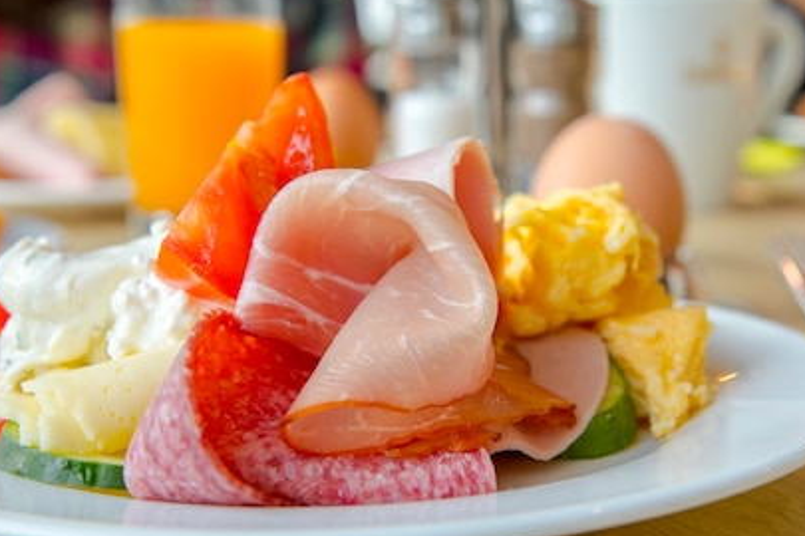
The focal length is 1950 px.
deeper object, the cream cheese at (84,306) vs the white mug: the white mug
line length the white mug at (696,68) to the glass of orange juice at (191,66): 23.1 cm
